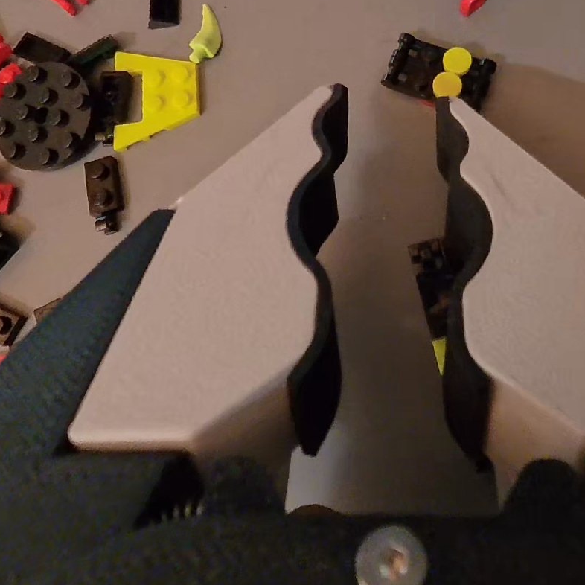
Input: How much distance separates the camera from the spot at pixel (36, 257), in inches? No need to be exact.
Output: 7 in, roughly.
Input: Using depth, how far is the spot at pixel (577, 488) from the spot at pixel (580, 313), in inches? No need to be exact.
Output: roughly 1 in
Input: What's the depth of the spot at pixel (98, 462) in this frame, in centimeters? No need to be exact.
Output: Roughly 7 cm.
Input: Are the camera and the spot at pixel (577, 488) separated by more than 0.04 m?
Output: yes
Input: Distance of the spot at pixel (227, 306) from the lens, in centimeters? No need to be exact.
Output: Looks like 8 cm.
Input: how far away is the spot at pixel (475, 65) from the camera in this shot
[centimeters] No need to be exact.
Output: Close to 15 cm.
